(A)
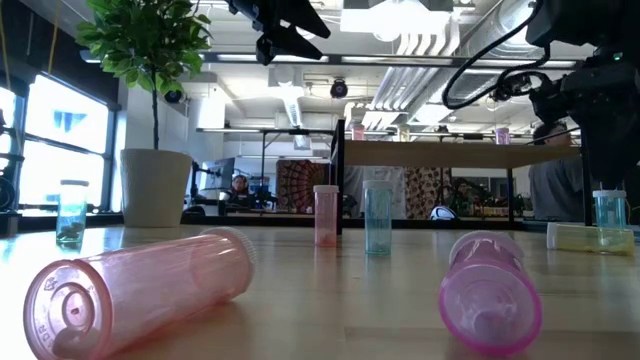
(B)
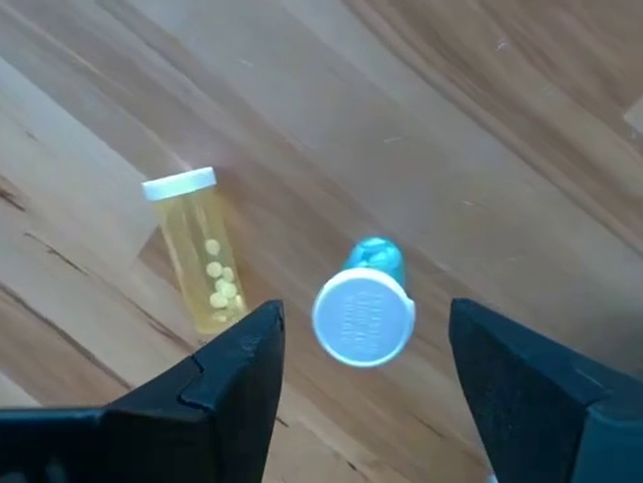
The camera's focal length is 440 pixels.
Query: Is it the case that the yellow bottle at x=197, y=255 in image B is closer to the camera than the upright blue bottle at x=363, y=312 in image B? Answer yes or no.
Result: No
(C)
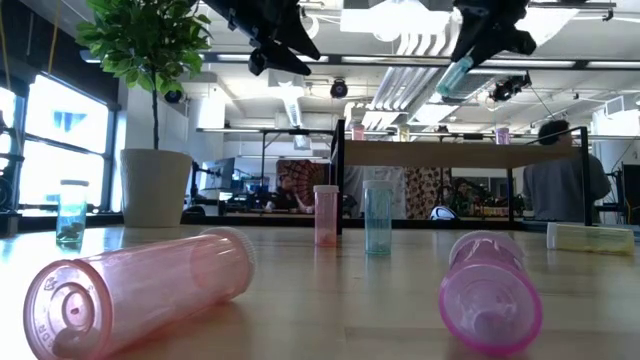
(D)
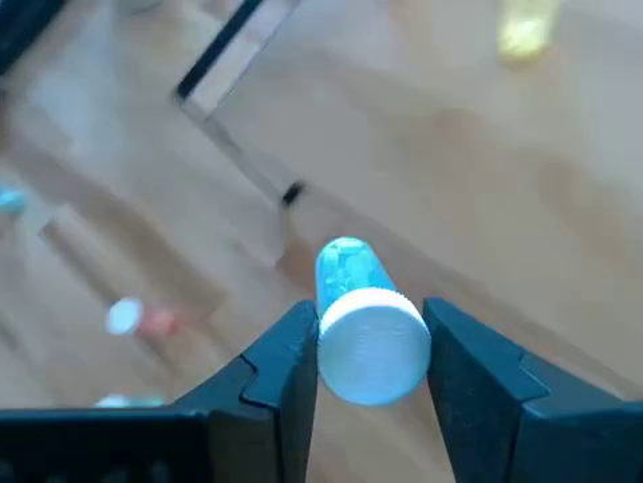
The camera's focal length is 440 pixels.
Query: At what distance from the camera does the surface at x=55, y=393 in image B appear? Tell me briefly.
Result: I'd estimate 220 mm.
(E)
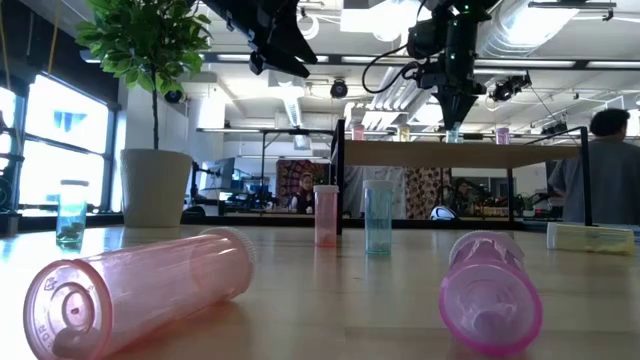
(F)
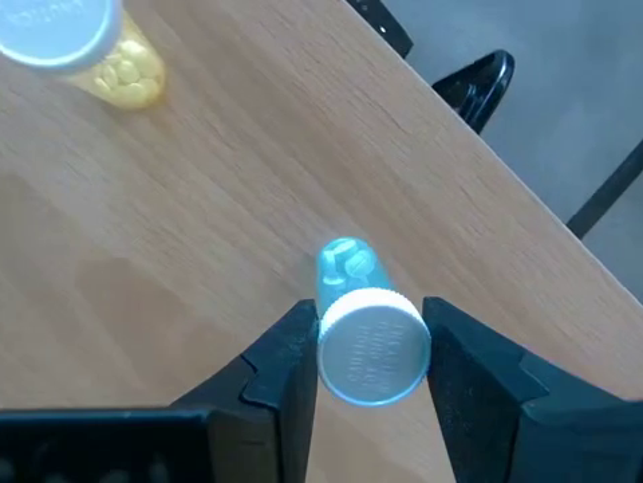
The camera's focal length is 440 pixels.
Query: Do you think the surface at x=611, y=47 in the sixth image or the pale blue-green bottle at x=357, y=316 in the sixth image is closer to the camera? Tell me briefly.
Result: The pale blue-green bottle at x=357, y=316 in the sixth image is nearer.
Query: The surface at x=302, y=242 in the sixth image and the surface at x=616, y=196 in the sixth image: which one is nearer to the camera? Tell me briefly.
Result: Going with the surface at x=302, y=242 in the sixth image.
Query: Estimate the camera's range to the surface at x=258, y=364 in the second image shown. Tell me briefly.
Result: 77 mm or so.
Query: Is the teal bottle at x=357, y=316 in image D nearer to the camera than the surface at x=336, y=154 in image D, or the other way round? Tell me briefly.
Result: Should be the teal bottle at x=357, y=316 in image D.
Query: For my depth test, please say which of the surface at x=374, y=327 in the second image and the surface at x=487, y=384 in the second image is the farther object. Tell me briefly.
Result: The surface at x=374, y=327 in the second image, I'd say.
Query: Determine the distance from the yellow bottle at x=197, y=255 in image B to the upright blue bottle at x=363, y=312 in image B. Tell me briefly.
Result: Close to 100 mm.
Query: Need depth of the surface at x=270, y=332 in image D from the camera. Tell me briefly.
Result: It's 84 mm away.
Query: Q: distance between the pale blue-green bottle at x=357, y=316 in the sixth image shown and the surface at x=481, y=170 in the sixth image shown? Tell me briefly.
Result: Approximately 105 mm.
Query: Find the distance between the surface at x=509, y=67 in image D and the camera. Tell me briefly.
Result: The camera is 238 mm from the surface at x=509, y=67 in image D.
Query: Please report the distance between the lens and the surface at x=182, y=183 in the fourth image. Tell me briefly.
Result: It's roughly 450 mm from the lens.
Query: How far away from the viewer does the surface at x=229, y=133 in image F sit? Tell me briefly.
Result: Around 155 mm.
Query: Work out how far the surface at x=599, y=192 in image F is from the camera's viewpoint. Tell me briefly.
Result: The camera is 1238 mm from the surface at x=599, y=192 in image F.
